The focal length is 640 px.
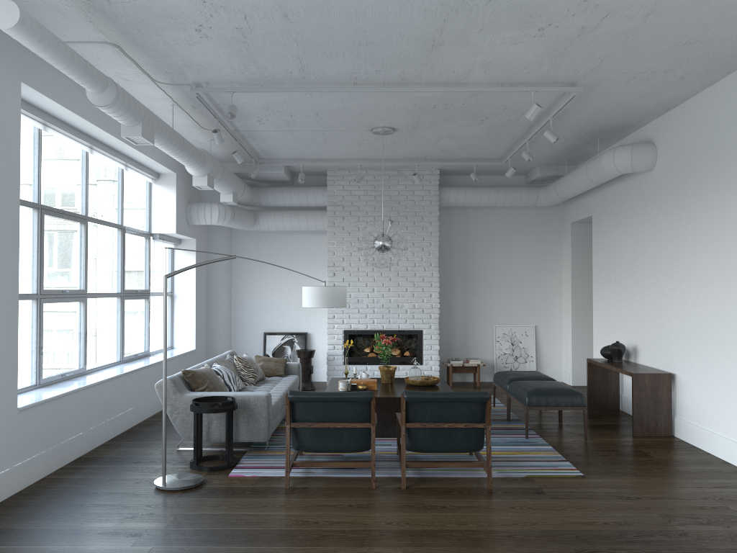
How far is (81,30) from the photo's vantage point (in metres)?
4.41

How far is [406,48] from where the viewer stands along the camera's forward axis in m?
4.74

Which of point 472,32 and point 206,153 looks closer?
point 472,32

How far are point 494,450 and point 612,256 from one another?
11.3 ft

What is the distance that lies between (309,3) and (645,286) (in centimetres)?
486

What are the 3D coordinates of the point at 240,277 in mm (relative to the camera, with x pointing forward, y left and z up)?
(10012, 2004, -17)

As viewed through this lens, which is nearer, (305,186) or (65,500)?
(65,500)

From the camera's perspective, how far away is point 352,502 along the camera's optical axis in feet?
14.1

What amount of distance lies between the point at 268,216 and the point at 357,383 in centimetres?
387

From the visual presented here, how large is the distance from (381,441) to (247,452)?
4.10 feet

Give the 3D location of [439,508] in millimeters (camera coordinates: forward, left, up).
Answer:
(4185, -465, -1522)

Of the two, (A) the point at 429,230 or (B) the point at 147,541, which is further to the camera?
(A) the point at 429,230

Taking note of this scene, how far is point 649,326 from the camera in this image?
6.85m

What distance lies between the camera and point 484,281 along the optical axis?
393 inches

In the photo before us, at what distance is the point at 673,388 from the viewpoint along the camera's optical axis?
248 inches

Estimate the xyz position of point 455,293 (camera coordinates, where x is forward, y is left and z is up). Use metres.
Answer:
(9.98, -1.36, -0.26)

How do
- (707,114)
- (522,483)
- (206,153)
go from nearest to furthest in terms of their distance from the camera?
(522,483) → (707,114) → (206,153)

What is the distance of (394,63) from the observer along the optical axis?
504 cm

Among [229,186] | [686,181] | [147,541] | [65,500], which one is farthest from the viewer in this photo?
[229,186]

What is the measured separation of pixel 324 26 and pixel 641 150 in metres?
3.96

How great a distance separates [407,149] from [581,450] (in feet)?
13.9

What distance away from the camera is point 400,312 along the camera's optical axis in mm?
9388

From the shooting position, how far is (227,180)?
7.88 m
